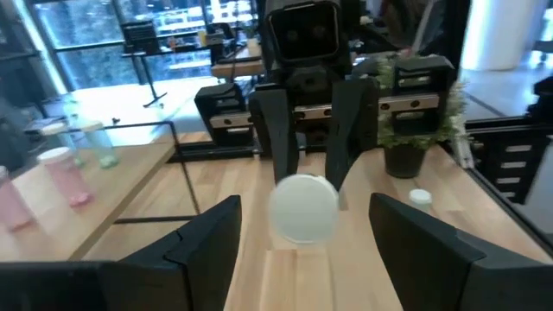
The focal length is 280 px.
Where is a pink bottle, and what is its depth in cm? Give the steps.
Position in the image: (56, 159)
Endpoints: (50, 149), (86, 202)
Size in pixels = √((86 − 50)² + (202 − 149)²) = 64 px
Real size ≈ 6.6 cm
Depth = focal length × real size / size in pixels = 280 × 6.6 / 64 = 28.9 cm
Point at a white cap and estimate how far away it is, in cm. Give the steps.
Position in the image: (304, 204)
Endpoints: (269, 209), (338, 209)
Size in pixels = 338 − 269 = 69 px
Real size ≈ 2.6 cm
Depth = focal length × real size / size in pixels = 280 × 2.6 / 69 = 10.6 cm
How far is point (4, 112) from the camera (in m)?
2.923
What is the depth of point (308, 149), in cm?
67.0
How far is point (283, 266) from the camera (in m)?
0.383
